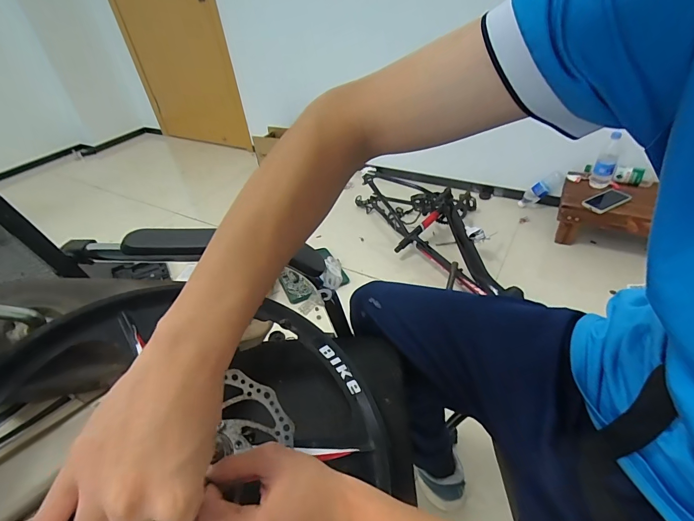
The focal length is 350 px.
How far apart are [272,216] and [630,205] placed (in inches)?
59.14

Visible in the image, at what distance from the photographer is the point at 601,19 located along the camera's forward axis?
204 millimetres

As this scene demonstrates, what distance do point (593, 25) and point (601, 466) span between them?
405 mm

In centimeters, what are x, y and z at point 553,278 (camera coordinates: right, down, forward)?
(77.8, 6.9, 133.6)

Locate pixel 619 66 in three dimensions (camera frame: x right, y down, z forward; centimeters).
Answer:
(16.8, -12.0, 21.9)

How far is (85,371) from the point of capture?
36.7cm

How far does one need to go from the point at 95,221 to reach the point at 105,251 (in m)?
1.633

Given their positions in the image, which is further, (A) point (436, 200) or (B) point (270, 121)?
(B) point (270, 121)

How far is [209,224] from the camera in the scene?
1.725 m

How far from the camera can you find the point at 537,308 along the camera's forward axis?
52.3 centimetres

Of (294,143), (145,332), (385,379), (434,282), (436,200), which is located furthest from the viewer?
(434,282)

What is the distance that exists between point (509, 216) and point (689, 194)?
59.32 inches

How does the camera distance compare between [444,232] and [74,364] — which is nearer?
[74,364]

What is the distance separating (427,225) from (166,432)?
53.02 inches

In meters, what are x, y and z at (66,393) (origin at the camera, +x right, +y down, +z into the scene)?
(-0.290, 0.138, 0.367)

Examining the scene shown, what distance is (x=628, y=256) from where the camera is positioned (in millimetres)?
1317

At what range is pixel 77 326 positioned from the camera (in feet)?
1.197

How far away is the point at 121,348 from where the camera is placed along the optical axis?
0.375m

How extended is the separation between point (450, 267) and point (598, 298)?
0.520 meters

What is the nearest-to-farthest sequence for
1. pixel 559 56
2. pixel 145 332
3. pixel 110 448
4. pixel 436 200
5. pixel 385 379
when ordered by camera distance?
pixel 110 448, pixel 559 56, pixel 145 332, pixel 385 379, pixel 436 200

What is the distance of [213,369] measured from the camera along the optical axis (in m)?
0.237

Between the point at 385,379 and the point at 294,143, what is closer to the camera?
the point at 294,143

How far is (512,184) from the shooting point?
1.636m
